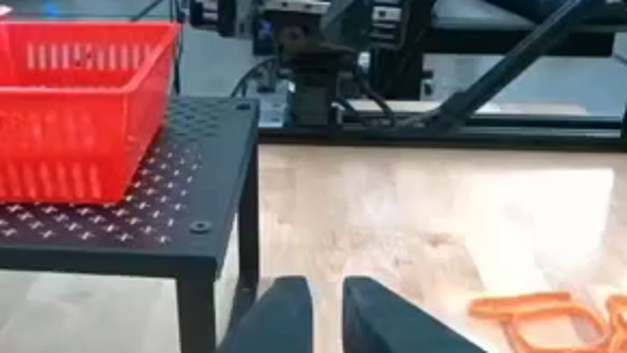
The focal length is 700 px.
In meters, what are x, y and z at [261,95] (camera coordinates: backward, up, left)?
(-0.873, 0.101, 0.067)

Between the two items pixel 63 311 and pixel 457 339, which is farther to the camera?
pixel 63 311

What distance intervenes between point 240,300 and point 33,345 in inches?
5.44

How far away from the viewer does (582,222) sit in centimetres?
61.5

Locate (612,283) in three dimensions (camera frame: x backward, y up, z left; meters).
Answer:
(-0.525, -0.078, -0.218)

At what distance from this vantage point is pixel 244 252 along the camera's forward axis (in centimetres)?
50.4

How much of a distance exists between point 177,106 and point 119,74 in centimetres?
5.1

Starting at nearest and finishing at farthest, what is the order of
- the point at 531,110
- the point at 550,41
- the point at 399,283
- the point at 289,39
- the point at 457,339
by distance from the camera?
the point at 457,339
the point at 399,283
the point at 289,39
the point at 550,41
the point at 531,110

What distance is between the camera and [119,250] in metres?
0.267

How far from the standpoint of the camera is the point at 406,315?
0.089 meters

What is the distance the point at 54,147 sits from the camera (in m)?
0.282

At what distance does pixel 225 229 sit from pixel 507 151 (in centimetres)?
54.3

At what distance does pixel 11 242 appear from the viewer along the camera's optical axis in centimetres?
26.9

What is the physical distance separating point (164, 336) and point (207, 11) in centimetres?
28.0

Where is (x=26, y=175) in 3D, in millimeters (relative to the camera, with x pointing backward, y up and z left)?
(-290, 0, 123)

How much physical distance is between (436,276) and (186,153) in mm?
238

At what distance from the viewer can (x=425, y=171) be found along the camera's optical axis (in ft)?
2.340

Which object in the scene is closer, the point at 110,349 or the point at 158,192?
the point at 158,192

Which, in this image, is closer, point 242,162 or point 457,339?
point 457,339

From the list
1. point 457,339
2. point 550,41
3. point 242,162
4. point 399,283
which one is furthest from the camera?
point 550,41

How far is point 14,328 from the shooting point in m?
0.441

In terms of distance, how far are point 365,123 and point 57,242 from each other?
553 millimetres

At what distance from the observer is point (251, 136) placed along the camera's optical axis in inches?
15.94
